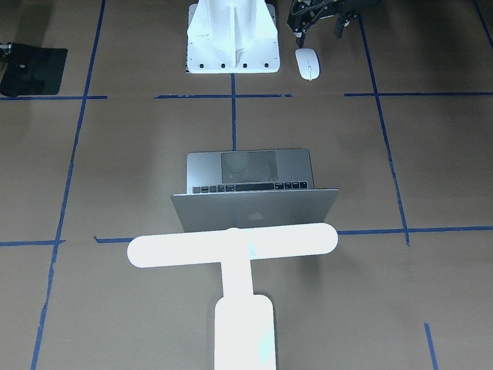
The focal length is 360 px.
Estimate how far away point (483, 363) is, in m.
0.749
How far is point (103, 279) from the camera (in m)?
0.781
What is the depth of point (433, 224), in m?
0.869
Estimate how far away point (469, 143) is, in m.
0.970
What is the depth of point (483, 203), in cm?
89.5
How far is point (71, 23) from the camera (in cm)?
107.6
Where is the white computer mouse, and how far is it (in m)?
(307, 60), 1.027 m
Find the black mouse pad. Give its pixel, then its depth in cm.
(30, 70), 100.2 cm
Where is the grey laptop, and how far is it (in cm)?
(233, 188), 87.3 cm
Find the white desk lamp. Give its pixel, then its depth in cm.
(245, 339), 42.7 cm
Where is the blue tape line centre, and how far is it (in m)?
(234, 118), 0.965 m
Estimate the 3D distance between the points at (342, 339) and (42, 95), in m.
0.965
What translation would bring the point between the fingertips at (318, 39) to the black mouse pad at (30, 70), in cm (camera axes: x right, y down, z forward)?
-75.5, -1.2, 23.2
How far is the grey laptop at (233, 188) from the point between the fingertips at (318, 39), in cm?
38.1
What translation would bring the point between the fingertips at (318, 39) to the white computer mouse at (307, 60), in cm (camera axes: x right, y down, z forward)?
1.1, -4.9, 25.8
